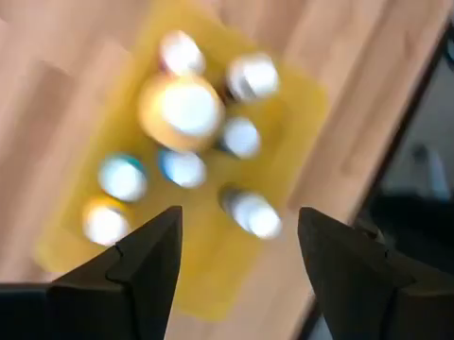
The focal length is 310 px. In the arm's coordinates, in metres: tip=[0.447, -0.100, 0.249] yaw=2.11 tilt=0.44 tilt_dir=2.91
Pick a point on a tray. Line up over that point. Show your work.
Tray: pixel (238, 274)
Spot straight below the gripper: (156, 183)
Gap right in the picture ≈ 0.094 m
Gap up in the picture ≈ -0.108 m
Picture right, in the arm's axes = (cos(yaw), sin(yaw)) = (cos(2.11), sin(2.11)) = (-0.513, 0.858)
Picture up, in the arm's axes = (-sin(yaw), cos(yaw)) = (-0.858, -0.513)
Move = gap right * picture right + gap up * picture up = 0.094 * (-0.513, 0.858) + (-0.108) * (-0.858, -0.513) = (0.044, 0.136) m
New position = tip + move = (0.447, -0.100) + (0.044, 0.136) = (0.491, 0.036) m
Distance to move = sqrt(0.044^2 + 0.136^2) = 0.143 m
Lined up before moving (within 0.02 m)? 0.143 >= 0.02, so no
